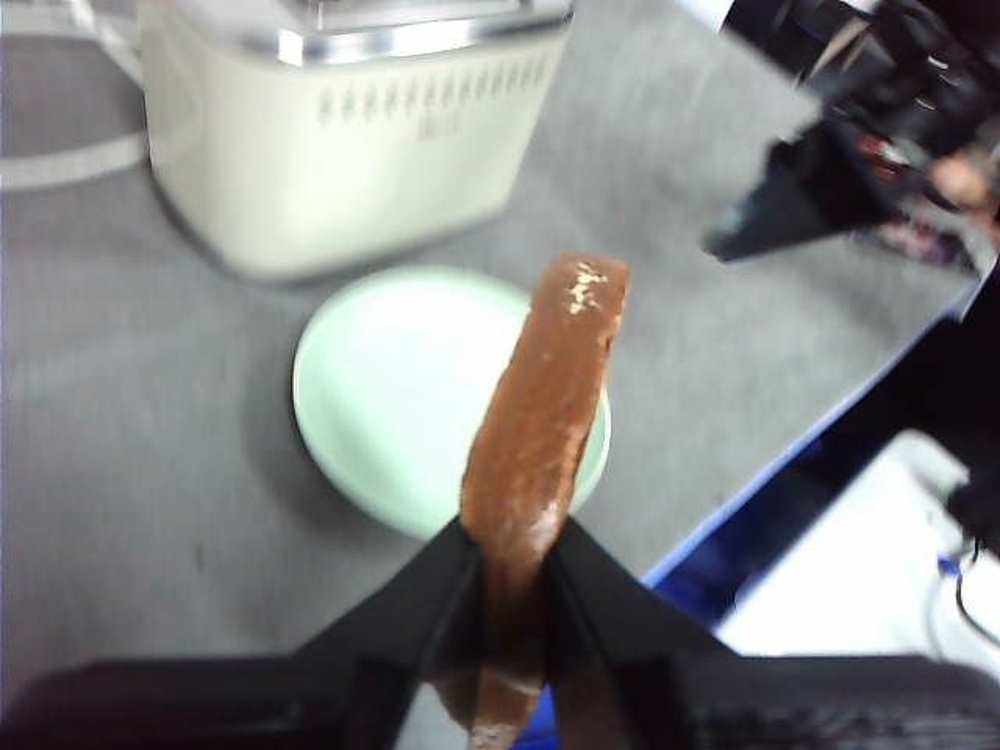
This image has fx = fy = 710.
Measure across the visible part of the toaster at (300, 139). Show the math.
Physical size ≈ 24.8 cm
Edge pixels: (150, 139), (528, 139)
Apparent size = 528 − 150 = 378 px
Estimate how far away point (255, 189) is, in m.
0.404
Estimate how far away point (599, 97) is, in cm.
75.7
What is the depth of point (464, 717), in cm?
10.5
